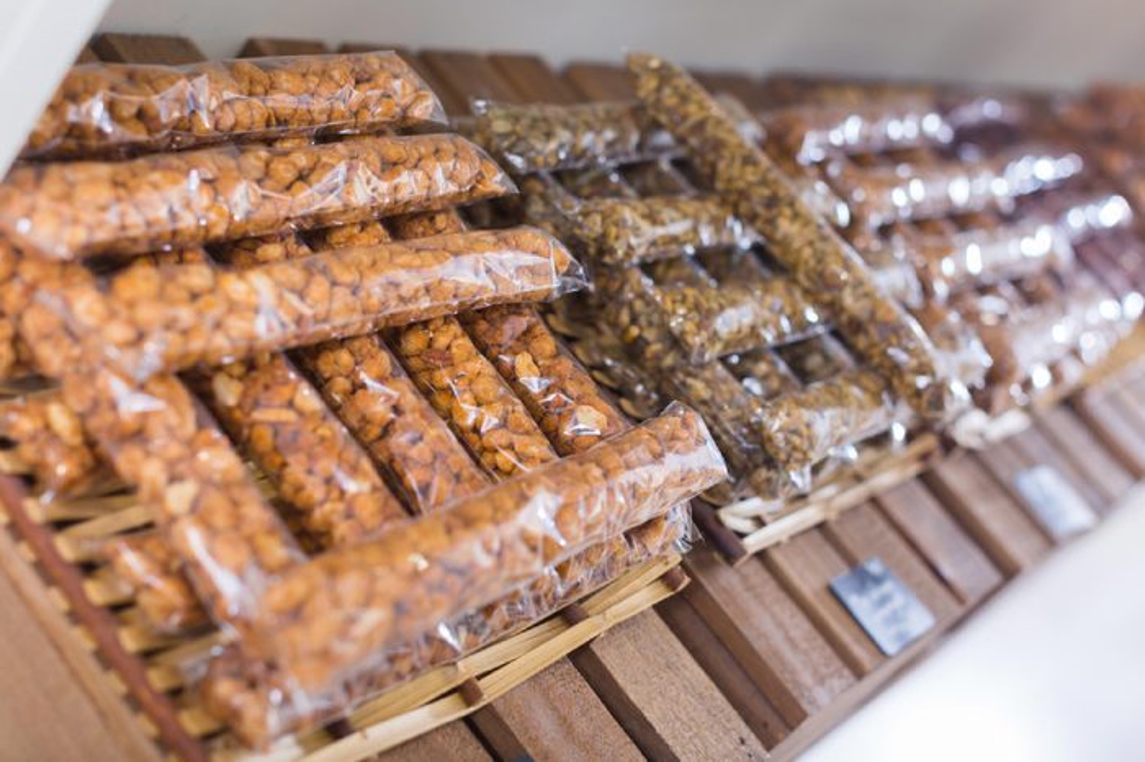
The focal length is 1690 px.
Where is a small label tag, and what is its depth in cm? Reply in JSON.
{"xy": [882, 605], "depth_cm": 70.5}
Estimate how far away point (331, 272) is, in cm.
54.9
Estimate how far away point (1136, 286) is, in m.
0.963
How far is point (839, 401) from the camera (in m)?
0.686
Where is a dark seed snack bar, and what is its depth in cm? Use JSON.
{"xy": [797, 236], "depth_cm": 71.1}
